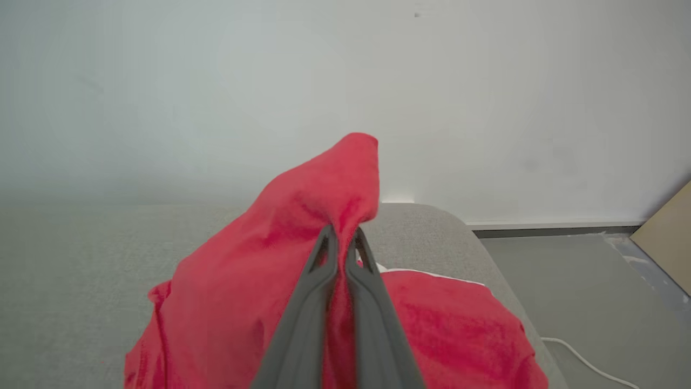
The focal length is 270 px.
In the comparison between pixel 180,77 and pixel 395,191, the closer to the camera is pixel 180,77.
The distance from the camera to pixel 590,146 is 20.5 in.
Pixel 255,73 has a depth from the camera of 16.8 in.
The image puts pixel 403,72 at a depth of 17.0 in.
The depth at pixel 498,213 is 25.1 in.
Along the camera's viewing axis, pixel 215,130 is 19.1 in out.
